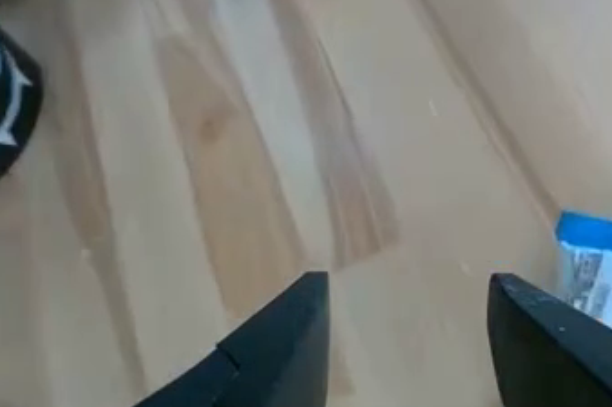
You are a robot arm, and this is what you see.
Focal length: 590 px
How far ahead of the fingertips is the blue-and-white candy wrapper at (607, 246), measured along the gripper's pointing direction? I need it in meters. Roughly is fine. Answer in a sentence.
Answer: Moving straight along its axis, the tool tip reaches the level of the blue-and-white candy wrapper at (607, 246) after 0.09 m.
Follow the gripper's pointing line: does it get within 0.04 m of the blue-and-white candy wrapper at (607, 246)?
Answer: No
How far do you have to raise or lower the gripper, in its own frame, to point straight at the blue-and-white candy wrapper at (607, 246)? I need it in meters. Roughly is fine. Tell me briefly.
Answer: You'd move 0.03 m down.
